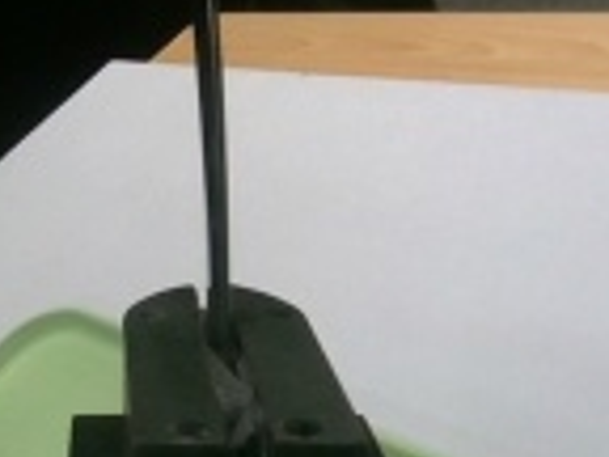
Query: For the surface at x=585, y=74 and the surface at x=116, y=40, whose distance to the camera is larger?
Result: That's the surface at x=116, y=40.
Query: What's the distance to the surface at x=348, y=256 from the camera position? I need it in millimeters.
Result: 446 millimeters from the camera.
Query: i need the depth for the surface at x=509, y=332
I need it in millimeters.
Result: Looks like 378 millimeters.
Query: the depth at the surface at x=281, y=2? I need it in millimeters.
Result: It's 1668 millimeters away.
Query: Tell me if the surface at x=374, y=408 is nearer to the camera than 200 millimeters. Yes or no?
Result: no
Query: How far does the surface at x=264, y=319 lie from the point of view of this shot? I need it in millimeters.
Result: About 114 millimeters from the camera.
